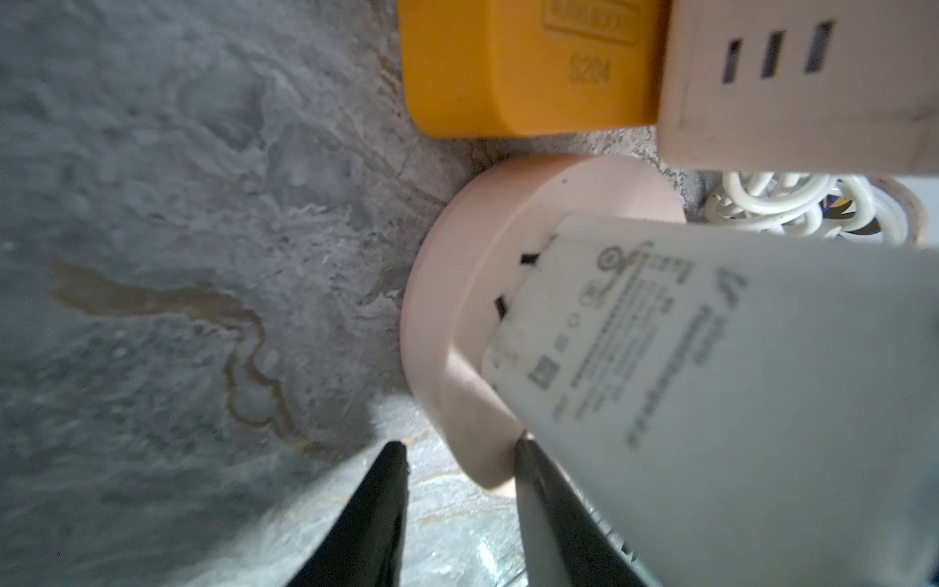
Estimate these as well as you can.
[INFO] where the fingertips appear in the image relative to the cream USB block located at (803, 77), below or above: Below.
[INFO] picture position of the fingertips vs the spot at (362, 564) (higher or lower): Higher.
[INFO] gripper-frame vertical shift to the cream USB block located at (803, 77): 9.2 cm up.
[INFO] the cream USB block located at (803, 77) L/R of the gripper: Right.
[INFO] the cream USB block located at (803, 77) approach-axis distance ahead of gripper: 0.9 cm.
